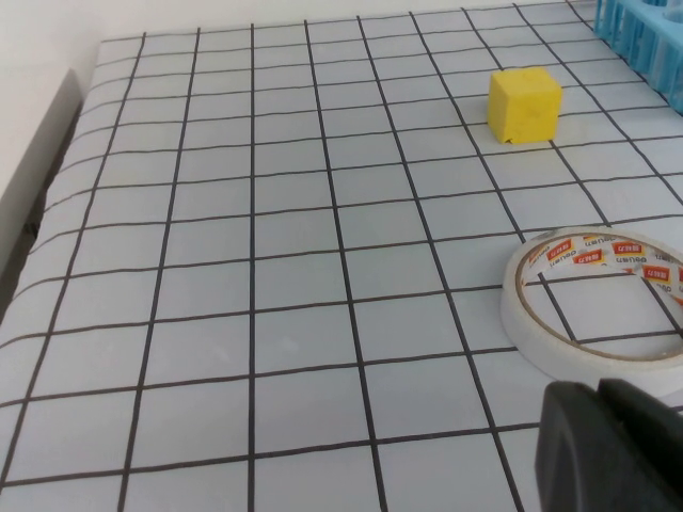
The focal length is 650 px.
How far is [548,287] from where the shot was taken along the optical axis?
33.4cm

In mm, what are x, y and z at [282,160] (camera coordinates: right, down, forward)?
(-42, -70, 445)

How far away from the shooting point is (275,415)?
0.282 m

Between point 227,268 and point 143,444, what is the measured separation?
4.48 inches

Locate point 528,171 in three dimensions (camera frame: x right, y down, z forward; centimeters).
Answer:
(11.9, -5.9, 42.0)

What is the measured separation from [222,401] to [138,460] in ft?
0.136

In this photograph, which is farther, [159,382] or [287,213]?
[287,213]

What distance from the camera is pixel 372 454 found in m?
0.266

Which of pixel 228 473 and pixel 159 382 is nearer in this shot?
pixel 228 473

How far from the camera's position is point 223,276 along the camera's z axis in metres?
0.354

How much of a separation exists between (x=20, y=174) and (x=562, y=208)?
404 mm

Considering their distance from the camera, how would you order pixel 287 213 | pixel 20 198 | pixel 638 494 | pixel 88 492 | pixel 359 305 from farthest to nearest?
pixel 20 198 > pixel 287 213 > pixel 359 305 > pixel 88 492 > pixel 638 494

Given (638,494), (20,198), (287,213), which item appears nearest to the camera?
(638,494)

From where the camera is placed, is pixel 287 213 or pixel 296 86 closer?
pixel 287 213

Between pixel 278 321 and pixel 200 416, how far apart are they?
6.4cm

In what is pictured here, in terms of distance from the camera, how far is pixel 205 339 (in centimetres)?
31.8

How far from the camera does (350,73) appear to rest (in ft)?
1.793

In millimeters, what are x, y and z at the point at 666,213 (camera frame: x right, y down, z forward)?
(187, -28, 379)

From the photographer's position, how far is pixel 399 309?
32.8 centimetres

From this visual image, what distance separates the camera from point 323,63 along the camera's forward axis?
1.850ft

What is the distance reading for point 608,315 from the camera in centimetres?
31.8

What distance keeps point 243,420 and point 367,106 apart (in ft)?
0.970

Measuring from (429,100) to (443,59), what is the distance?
0.258ft
